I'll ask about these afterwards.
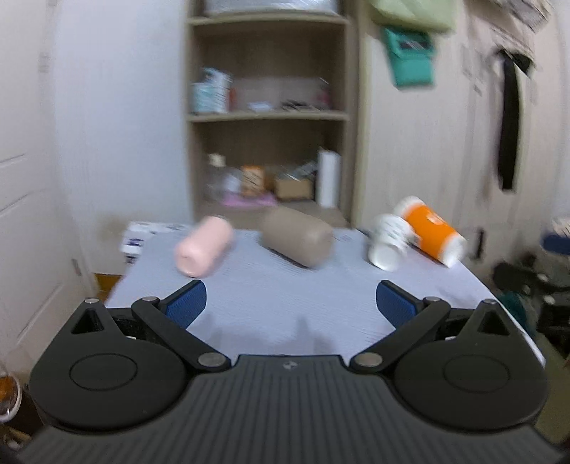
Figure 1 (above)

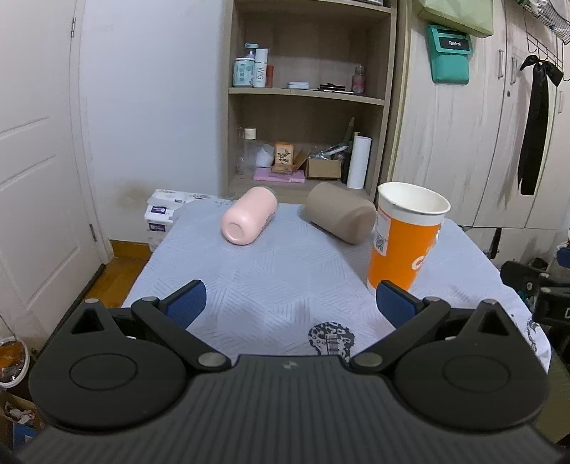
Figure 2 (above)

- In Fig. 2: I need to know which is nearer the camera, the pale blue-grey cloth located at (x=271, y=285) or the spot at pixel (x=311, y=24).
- the pale blue-grey cloth located at (x=271, y=285)
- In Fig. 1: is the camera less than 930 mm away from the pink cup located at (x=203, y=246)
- yep
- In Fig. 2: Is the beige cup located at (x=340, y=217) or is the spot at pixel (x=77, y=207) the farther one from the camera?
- the spot at pixel (x=77, y=207)
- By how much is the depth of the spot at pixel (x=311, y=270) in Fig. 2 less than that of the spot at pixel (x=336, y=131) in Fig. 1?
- 463 mm
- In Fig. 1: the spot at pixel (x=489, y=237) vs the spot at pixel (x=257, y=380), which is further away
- the spot at pixel (x=489, y=237)
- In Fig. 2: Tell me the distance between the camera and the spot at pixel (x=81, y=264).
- roughly 1124 mm
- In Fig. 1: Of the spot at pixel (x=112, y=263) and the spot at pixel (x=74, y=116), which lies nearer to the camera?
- the spot at pixel (x=74, y=116)
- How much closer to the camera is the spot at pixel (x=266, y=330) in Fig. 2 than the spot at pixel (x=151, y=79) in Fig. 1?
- 630 mm
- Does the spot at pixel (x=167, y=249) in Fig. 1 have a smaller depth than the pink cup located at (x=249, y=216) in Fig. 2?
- nope
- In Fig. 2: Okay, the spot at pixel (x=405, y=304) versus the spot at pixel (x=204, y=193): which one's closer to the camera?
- the spot at pixel (x=405, y=304)
